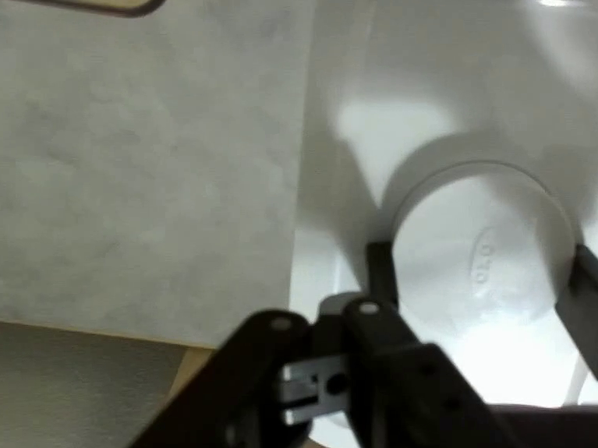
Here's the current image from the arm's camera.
- measured depth of the surface at 575,51: 5.3 inches
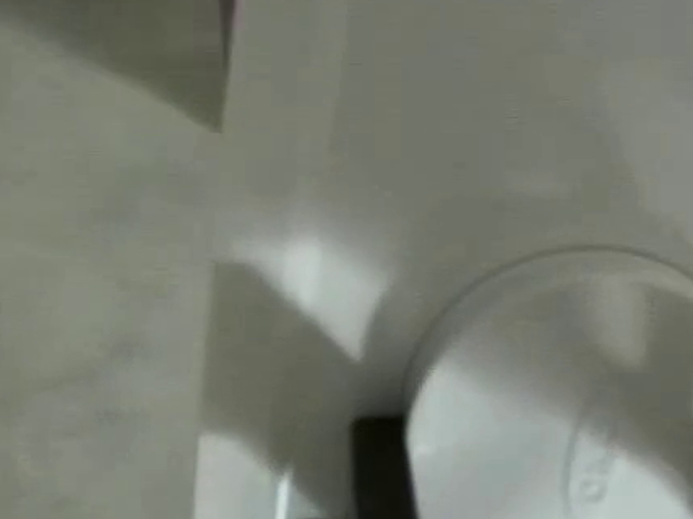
- measured depth of the surface at 680,62: 5.9 inches
